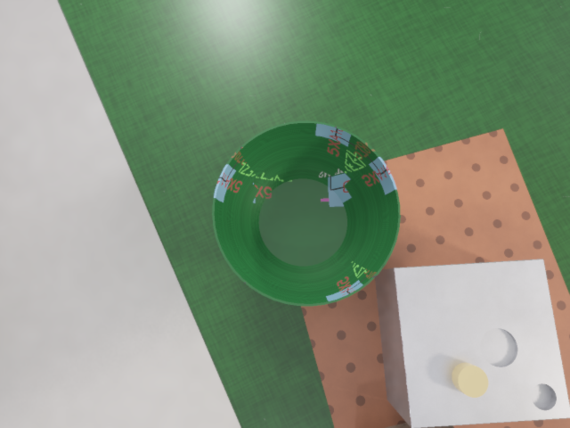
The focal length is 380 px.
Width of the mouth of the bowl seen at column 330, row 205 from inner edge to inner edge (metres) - 0.161 metres
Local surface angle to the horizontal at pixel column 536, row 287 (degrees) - 0°
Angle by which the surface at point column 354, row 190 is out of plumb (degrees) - 38°
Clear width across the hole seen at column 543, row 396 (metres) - 0.020 metres
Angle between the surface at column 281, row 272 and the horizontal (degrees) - 51°
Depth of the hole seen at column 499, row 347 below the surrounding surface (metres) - 0.004 metres
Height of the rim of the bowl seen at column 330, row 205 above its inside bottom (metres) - 0.067 metres
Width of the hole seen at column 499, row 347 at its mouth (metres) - 0.030 metres
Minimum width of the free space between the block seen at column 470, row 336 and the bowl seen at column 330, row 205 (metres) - 0.006 metres
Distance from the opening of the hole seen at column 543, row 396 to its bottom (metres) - 0.006 metres
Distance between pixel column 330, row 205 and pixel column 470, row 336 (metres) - 0.176 metres
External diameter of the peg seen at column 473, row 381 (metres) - 0.023 metres
